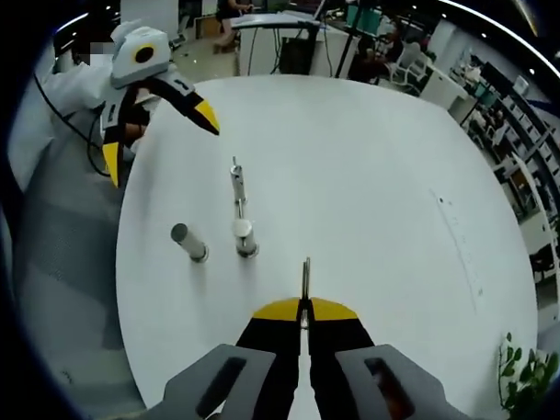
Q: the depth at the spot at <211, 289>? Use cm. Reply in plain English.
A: That's 20.4 cm.
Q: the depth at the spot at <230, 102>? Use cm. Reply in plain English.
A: That's 38.3 cm.
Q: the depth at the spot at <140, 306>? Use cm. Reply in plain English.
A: That's 17.8 cm.
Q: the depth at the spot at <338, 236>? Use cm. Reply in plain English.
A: That's 24.9 cm.
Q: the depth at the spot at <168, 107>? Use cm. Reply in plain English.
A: That's 37.2 cm.
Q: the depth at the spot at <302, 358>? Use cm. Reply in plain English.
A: That's 17.0 cm.
